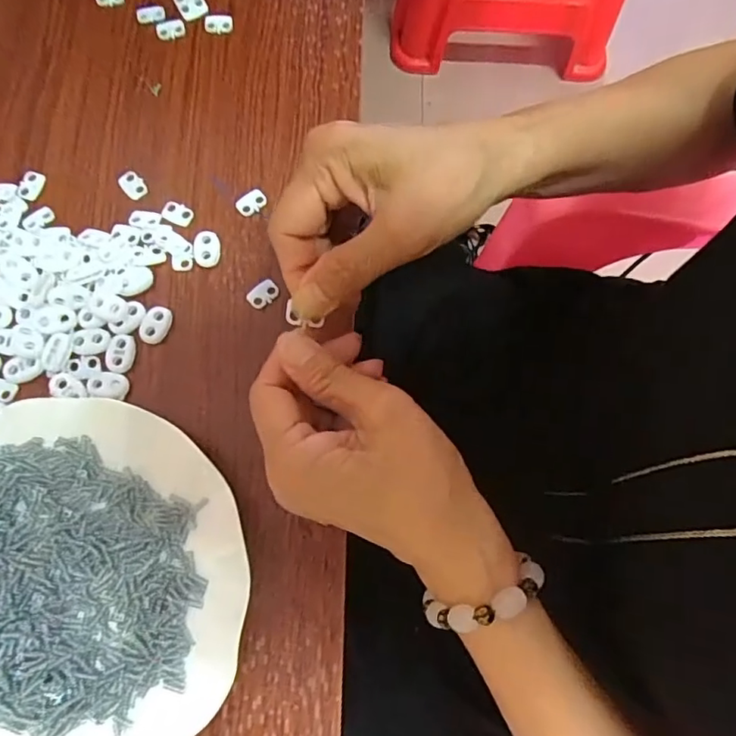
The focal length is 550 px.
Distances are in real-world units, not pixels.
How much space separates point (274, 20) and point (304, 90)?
0.204 ft

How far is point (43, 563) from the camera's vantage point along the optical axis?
28.0cm

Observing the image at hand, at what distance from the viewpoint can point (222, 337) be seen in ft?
1.074

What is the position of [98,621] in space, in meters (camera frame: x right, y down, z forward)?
(-0.137, 0.129, 0.279)

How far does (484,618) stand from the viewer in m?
0.217

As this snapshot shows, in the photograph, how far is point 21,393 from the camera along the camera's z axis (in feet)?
1.027

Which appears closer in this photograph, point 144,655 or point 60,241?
point 144,655

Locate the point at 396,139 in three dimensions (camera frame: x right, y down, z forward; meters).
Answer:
(0.012, -0.098, 0.234)

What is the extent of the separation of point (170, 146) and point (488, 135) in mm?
216

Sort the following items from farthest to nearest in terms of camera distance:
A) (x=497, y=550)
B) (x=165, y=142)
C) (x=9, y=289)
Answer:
(x=165, y=142) > (x=9, y=289) > (x=497, y=550)

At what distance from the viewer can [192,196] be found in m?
0.347

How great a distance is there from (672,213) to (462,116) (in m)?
0.715

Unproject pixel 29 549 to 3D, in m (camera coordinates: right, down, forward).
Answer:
(-0.174, 0.093, 0.281)

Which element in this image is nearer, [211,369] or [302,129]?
[211,369]

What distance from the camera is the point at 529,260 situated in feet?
1.489

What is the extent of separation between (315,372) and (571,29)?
3.236 ft

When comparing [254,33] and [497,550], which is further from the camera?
[254,33]

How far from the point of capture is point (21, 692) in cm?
26.2

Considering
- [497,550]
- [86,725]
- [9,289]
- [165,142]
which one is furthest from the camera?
[165,142]

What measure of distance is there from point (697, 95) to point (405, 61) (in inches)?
31.78

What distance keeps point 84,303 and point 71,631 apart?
0.177m

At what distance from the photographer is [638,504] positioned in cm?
37.4

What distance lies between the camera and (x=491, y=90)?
100.4 cm
